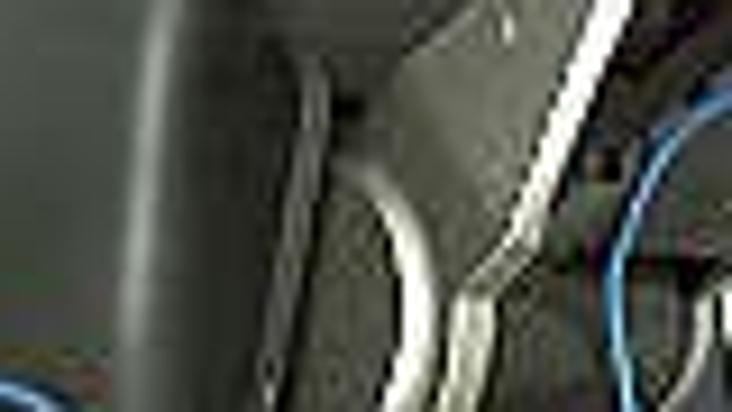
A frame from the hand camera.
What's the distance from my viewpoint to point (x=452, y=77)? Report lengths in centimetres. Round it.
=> 25
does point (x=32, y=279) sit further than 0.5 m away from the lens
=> No
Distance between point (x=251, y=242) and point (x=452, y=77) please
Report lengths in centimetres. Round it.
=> 8
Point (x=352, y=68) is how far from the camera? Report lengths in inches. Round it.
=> 15
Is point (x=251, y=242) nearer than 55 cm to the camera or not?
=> Yes
